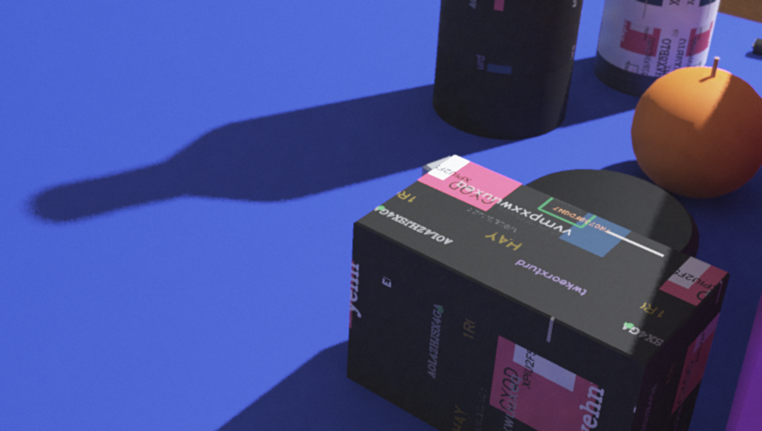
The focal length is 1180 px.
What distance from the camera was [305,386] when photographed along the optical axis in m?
0.469

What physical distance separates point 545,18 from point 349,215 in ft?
0.474

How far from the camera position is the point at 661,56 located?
2.198 feet

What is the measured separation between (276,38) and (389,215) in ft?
1.053

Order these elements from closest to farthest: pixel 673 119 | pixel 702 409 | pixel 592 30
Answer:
pixel 702 409
pixel 673 119
pixel 592 30

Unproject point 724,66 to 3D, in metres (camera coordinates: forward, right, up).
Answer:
(0.726, 0.212, 0.092)

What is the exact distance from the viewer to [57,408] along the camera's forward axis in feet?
1.484

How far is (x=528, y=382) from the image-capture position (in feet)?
1.342

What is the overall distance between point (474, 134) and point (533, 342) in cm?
25.7

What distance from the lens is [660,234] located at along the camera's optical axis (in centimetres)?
50.8

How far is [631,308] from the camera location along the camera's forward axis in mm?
396

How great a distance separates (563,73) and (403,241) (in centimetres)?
24.4

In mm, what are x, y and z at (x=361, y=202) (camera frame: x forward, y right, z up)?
(581, -10, 6)

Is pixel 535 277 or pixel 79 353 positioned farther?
pixel 79 353

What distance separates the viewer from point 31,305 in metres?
0.503

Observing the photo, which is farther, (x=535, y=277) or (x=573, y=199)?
(x=573, y=199)

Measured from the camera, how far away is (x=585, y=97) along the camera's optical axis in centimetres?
68.4
